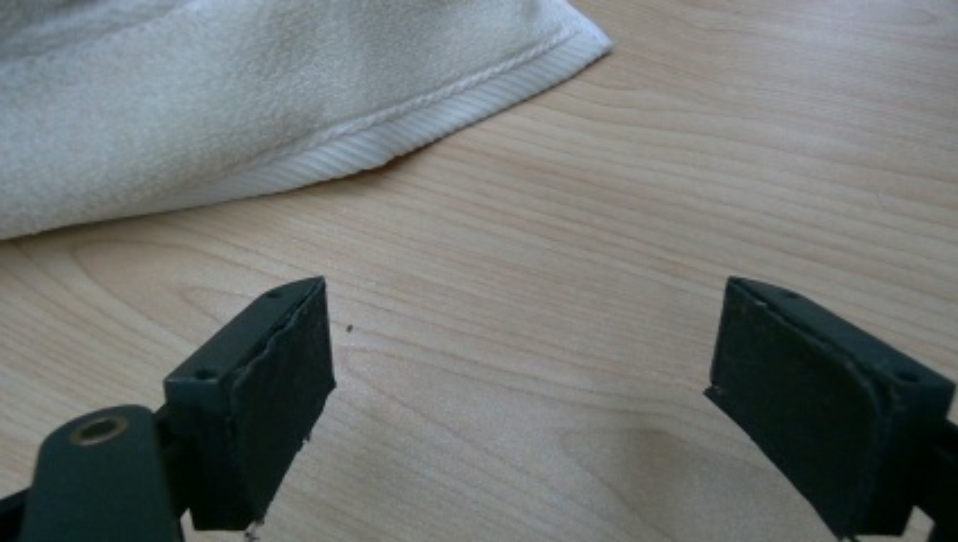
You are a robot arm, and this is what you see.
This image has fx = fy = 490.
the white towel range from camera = 7.2 inches
